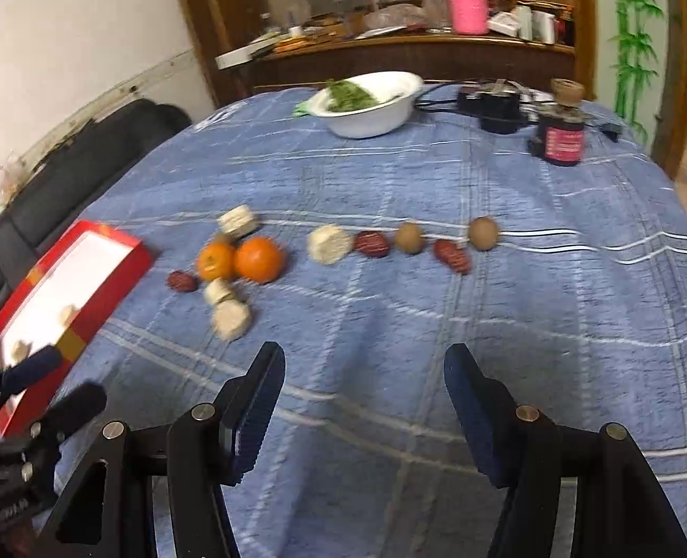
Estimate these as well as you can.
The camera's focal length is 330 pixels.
### Report the point-to-point distance between the dark jar @ x=562, y=131 and the blue checked cloth @ x=551, y=307. Measure in cm. Answer in JSON.
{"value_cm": 20.4}

### Which is farther away in this picture, the blue checked cloth @ x=551, y=307 or the spot at pixel x=120, y=223? Answer in JSON.
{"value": "spot at pixel x=120, y=223"}

### What is the depth value of the dark jar @ x=562, y=131? Measure in cm. Answer in JSON.
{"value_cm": 24.5}

### Is it the case that the spot at pixel x=639, y=292 lies farther from the camera than the spot at pixel x=149, y=326? Answer in JSON.
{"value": false}

### Tell me how far into the scene the spot at pixel x=199, y=339 sits, measured from the camera. Measure in cm. Answer in JSON.
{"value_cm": 21.5}

### Let me know the depth of the spot at pixel x=280, y=78. Measure in cm. Answer in JSON.
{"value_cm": 91.8}

### What's farther from the viewpoint: the spot at pixel x=482, y=229 or the spot at pixel x=498, y=178? Answer in JSON.
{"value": "spot at pixel x=498, y=178"}

